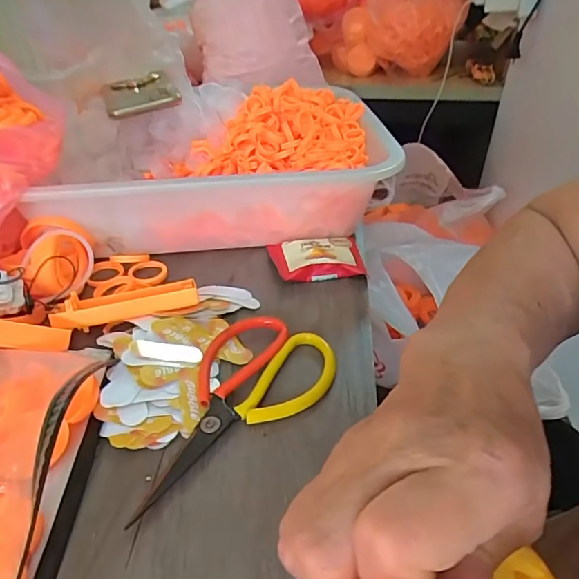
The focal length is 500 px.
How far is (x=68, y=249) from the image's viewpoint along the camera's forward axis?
0.419 m

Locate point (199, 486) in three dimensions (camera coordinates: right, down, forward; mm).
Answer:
(-52, 114, 287)

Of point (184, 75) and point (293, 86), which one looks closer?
point (293, 86)

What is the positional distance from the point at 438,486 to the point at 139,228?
376 millimetres

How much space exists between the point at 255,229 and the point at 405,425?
338 mm

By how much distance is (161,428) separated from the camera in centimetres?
31.0

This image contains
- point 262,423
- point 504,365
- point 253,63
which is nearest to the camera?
point 504,365

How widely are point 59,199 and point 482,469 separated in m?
0.381

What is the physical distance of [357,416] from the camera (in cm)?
32.7

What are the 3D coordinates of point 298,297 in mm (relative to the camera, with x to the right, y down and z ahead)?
(8, 7, 435)

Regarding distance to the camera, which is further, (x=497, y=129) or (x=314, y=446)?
(x=497, y=129)

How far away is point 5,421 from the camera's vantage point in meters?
0.293

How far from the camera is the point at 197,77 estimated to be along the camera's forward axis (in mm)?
939

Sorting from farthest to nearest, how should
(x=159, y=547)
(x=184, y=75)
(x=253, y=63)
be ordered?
(x=253, y=63) → (x=184, y=75) → (x=159, y=547)

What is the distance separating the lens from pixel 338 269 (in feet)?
1.444

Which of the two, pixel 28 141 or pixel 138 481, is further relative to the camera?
pixel 28 141

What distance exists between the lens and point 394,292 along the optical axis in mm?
600

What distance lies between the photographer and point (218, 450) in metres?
0.304

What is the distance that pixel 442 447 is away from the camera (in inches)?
5.47

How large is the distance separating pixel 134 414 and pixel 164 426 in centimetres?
2.1

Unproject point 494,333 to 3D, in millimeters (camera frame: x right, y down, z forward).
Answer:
(87, 19, 211)

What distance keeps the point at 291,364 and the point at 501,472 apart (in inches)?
9.51

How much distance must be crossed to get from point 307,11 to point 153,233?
2.435 feet
